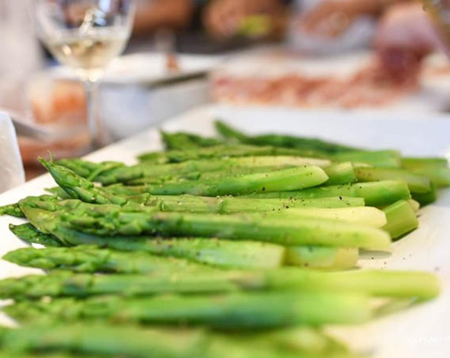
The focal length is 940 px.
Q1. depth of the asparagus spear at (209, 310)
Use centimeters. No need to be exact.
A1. It's roughly 45 centimeters from the lens.

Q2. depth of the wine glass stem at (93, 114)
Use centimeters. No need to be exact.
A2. It's roughly 79 centimeters from the lens.

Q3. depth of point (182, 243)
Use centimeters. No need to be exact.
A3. It's roughly 52 centimeters from the lens.

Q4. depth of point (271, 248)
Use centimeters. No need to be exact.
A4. It's roughly 51 centimeters from the lens.

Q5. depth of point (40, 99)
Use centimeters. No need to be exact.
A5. It's roughly 84 centimeters from the lens.

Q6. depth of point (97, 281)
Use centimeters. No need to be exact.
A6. It's roughly 49 centimeters from the lens.

